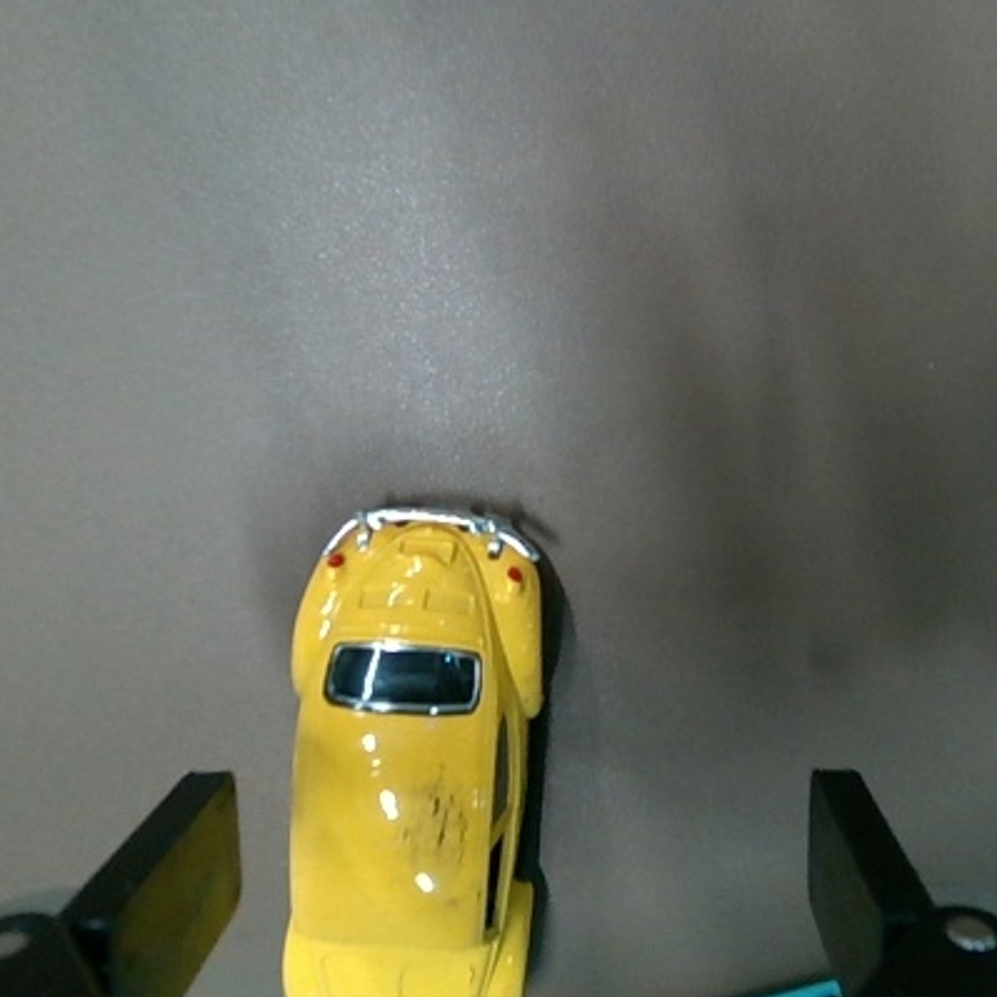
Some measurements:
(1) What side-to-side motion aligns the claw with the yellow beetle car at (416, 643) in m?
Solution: left 0.018 m
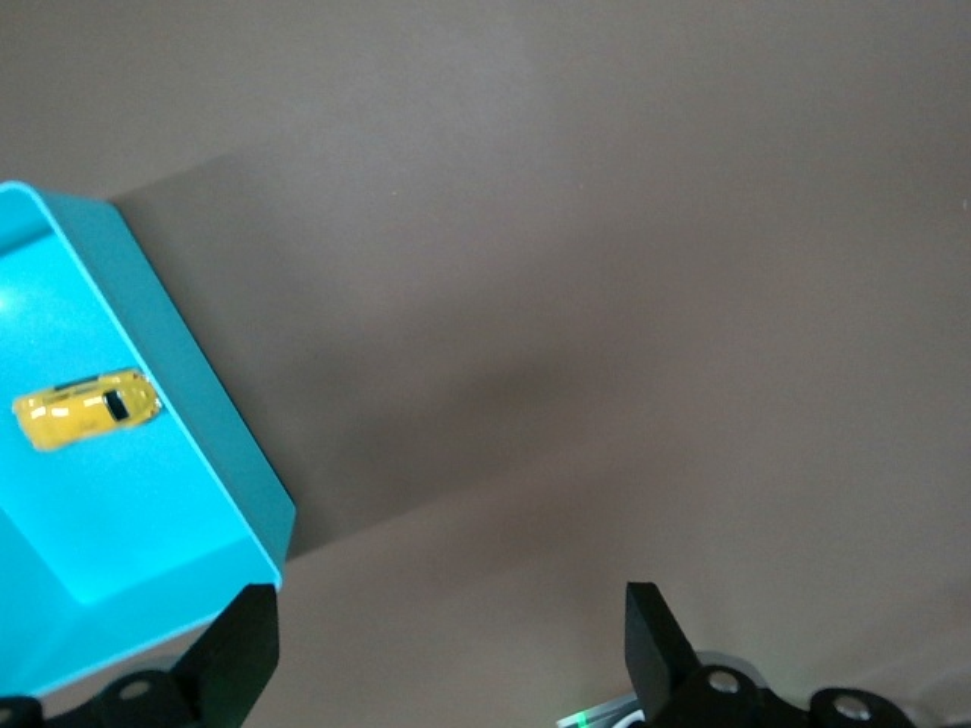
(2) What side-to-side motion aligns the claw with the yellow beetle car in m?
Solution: left 0.318 m
